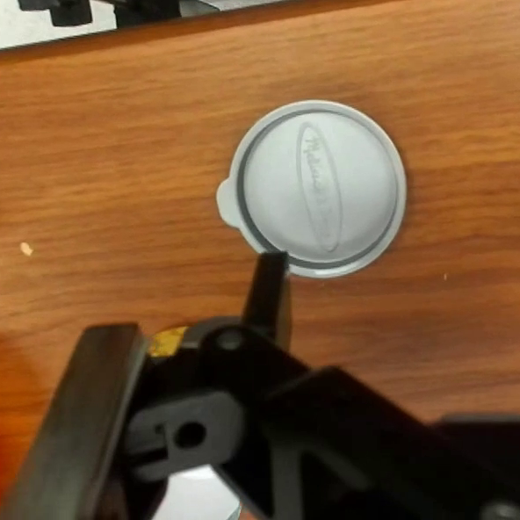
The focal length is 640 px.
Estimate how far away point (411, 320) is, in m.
0.246
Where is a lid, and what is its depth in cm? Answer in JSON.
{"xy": [311, 196], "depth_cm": 23.6}
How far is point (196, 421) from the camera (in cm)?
11.4
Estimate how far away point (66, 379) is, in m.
0.103
